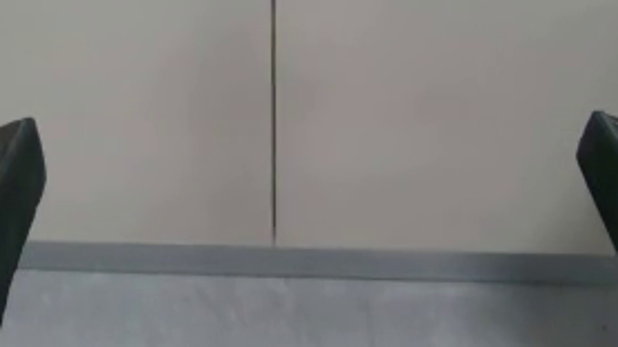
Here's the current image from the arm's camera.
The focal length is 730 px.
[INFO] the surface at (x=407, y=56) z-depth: 70 cm
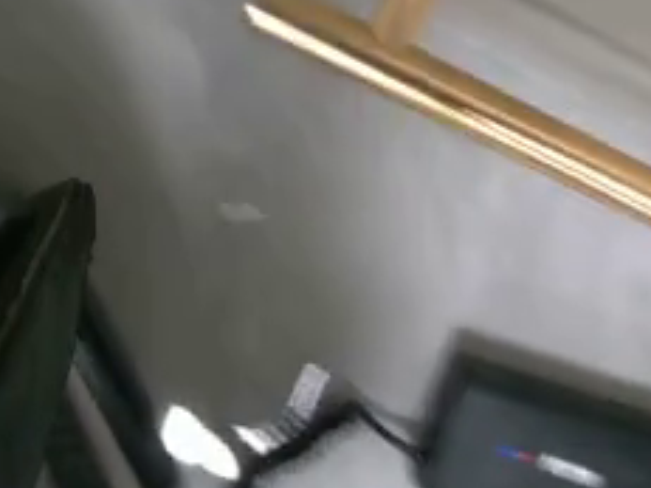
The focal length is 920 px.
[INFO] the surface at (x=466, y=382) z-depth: 68 cm
